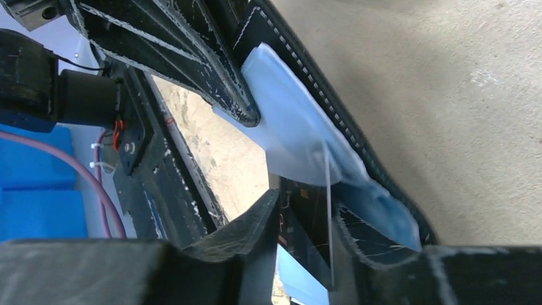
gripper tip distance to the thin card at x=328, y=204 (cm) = 3.5
